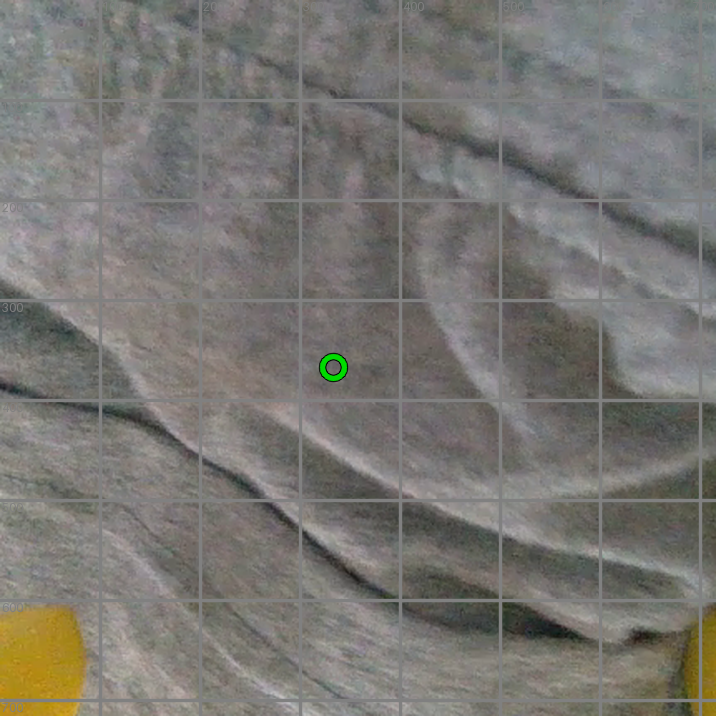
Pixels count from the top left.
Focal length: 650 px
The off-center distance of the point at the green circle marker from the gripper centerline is 0.7 centimetres left.
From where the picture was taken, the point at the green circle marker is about 8.9 centimetres away.
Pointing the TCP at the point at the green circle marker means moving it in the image up.
